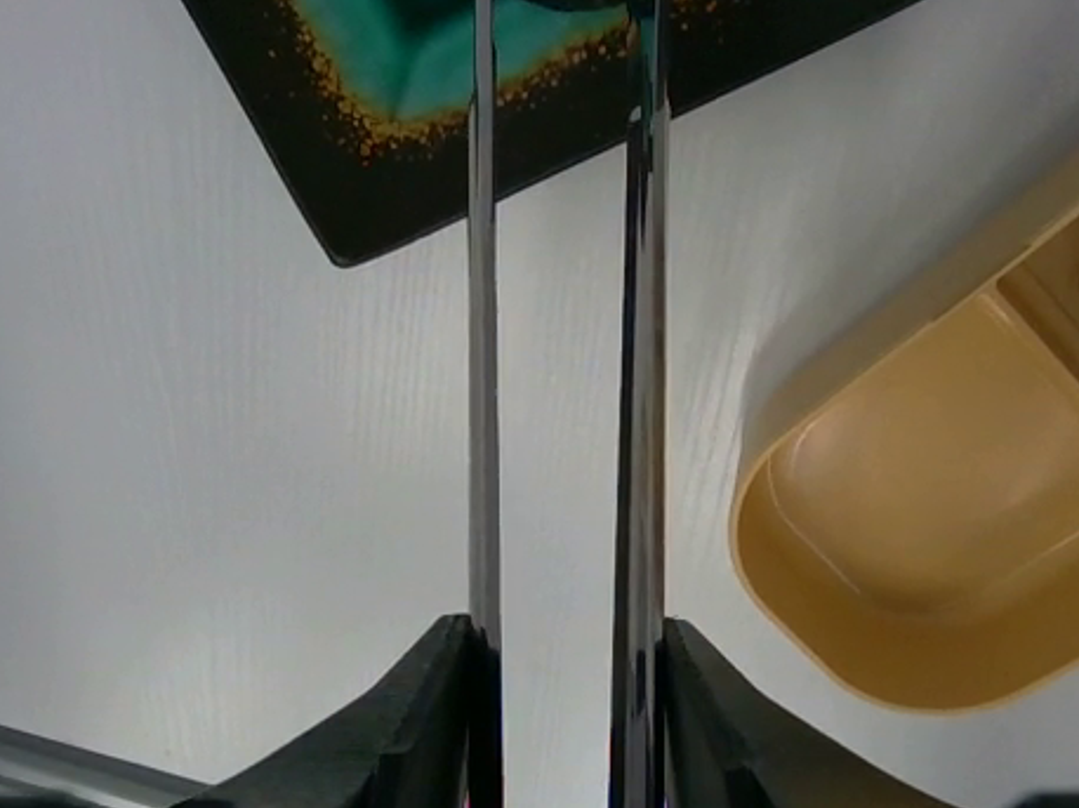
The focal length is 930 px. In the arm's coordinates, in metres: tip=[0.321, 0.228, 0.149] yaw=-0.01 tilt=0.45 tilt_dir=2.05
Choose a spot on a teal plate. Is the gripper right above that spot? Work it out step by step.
Teal plate: pixel (338, 36)
Where the gripper would land: (672, 366)
Error right in the picture ~ -0.085 m
Error up in the picture ~ 0.086 m
Picture right, in the arm's axes = (cos(yaw), sin(yaw)) = (cos(-0.01), sin(-0.01)) = (1.000, -0.010)
Picture up, in the arm's axes = (-sin(yaw), cos(yaw)) = (0.010, 1.000)
Move = error right * picture right + error up * picture up = -0.085 * (1.000, -0.010) + 0.086 * (0.010, 1.000) = (-0.084, 0.087) m
Goal = tip + move = (0.321, 0.228) + (-0.084, 0.087) = (0.237, 0.315) m
Length of the move = sqrt((-0.084)**2 + 0.087**2) = 0.121 m
Lined up (within 0.02 m)? 0.121 >= 0.02, so no
